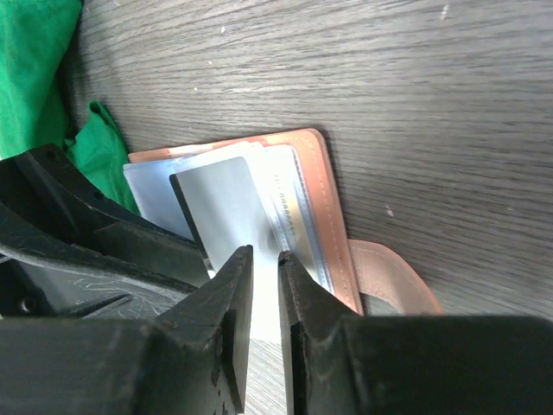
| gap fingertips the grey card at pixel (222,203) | 34 mm. |
